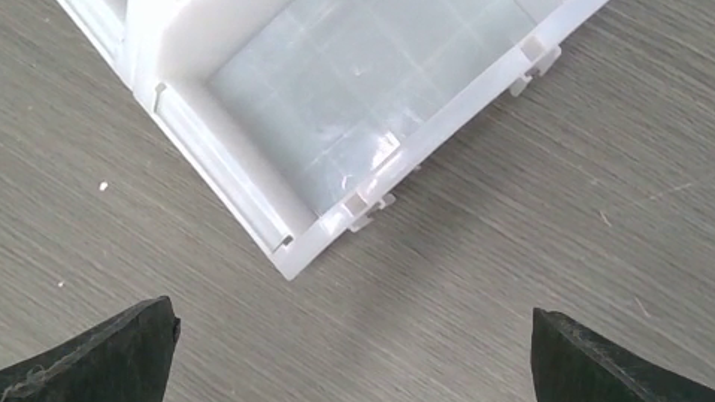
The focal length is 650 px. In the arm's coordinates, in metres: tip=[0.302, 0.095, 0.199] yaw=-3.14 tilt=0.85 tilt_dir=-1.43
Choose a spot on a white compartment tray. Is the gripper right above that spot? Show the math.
White compartment tray: pixel (317, 20)
Going straight down, the gripper lands at: (410, 263)
Gap right in the image ≈ -0.048 m
Gap up in the image ≈ 0.124 m
Image right, in the arm's axes = (cos(yaw), sin(yaw)) = (cos(-3.14), sin(-3.14)) = (-1.000, -0.002)
Image up, in the arm's axes = (-sin(yaw), cos(yaw)) = (0.002, -1.000)
Move = gap right × image right + gap up × image up = -0.048 × (-1.000, -0.002) + 0.124 × (0.002, -1.000) = (0.048, -0.124) m
Target = tip + move = (0.302, 0.095) + (0.048, -0.124) = (0.350, -0.029) m
Length of the move = √(0.048² + (-0.124)²) = 0.133 m
Lined up (within 0.02 m)? 0.133 ≥ 0.02, so no
